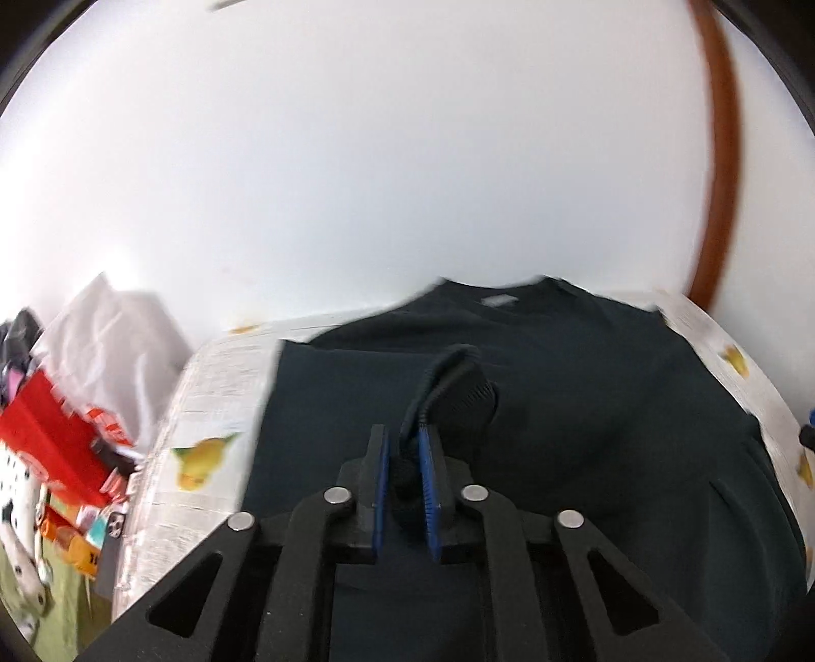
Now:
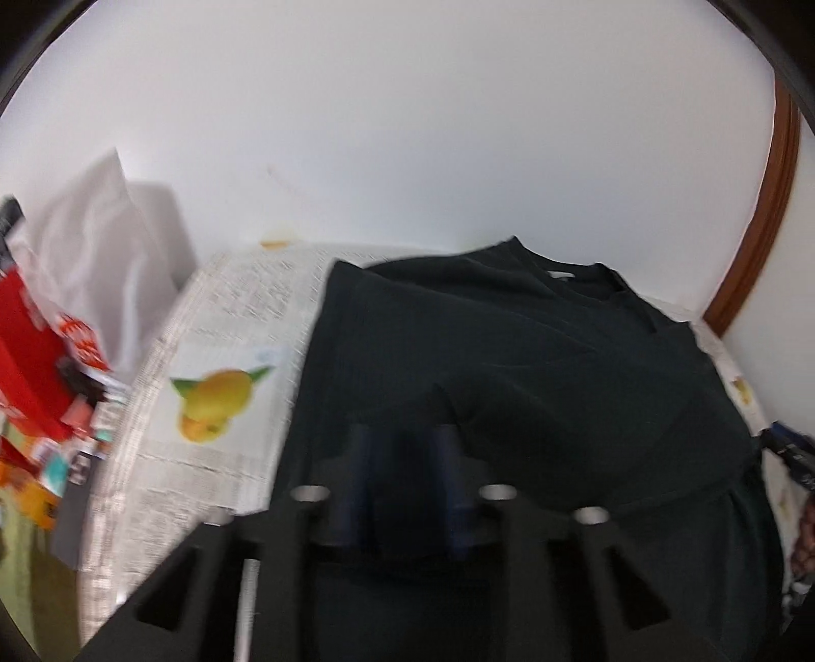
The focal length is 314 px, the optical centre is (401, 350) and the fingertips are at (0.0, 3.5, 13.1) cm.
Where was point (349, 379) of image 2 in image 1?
[287, 437]
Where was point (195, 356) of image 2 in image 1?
[189, 430]
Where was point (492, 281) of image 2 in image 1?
[422, 327]
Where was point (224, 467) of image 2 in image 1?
[207, 506]
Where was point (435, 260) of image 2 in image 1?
[369, 321]
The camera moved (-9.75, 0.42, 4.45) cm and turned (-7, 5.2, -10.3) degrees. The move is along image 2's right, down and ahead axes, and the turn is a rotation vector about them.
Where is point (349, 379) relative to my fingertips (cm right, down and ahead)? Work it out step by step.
Match in image 1: (287, 437)
Lens distortion: too large to triangulate
Depth by eye ≈ 20.6 cm
Right of the camera = (x − centre x) × depth ÷ focal length = (349 − 401) × 20.6 ÷ 314 = -3.4 cm
Down from the camera = (y − centre y) × depth ÷ focal length = (379 − 350) × 20.6 ÷ 314 = 1.9 cm
Offset = (right, down, depth) − fingertips = (-3.4, 1.9, 20.6) − (0.0, 3.5, 13.1) = (-3.4, -1.6, 7.5) cm
Is that point where the fingertips would close? no
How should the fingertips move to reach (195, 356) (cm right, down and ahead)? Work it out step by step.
Match in image 1: (189, 430)
Lens distortion: too large to triangulate
Depth by eye ≈ 21.6 cm
Right of the camera ≈ -16.8 cm
Down from the camera ≈ 0.4 cm
Offset = (right, down, depth) − fingertips = (-16.8, 0.4, 21.6) − (0.0, 3.5, 13.1) = (-16.8, -3.1, 8.5) cm
Is that point where the fingertips would close? no
